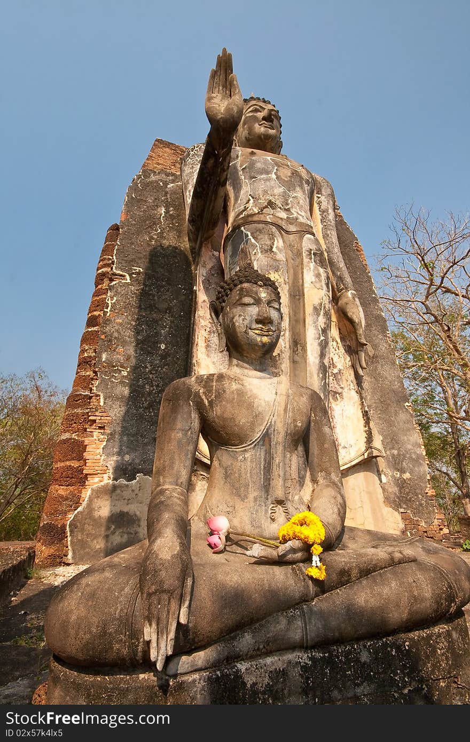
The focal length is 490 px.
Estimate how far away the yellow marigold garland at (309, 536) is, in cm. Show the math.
Edges: (309, 511), (309, 577)
True size: about 27.9 cm
Apparent size = 577 - 511 = 66 px
Depth = focal length * true size / apparent size = 490 * 27.9 / 66 = 207.1 cm
